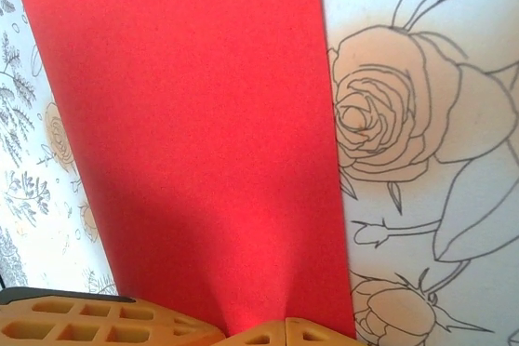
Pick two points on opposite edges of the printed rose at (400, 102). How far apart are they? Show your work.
Actual span ≈ 2.7 cm
Endpoints: (335, 108), (507, 94)
Span in the image = √((507 − 335)² + (108 − 94)²) = 173 px
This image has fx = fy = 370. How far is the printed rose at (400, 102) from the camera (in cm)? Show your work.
Depth = focal length × actual span / span in the image = 370 × 2.7 / 173 = 5.8 cm
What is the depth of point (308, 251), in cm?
8.1
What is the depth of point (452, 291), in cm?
6.3
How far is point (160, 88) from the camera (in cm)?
9.7
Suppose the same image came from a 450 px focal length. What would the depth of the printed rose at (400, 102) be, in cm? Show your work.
Depth = focal length × actual span / span in the image = 450 × 2.7 / 173 = 7.0 cm
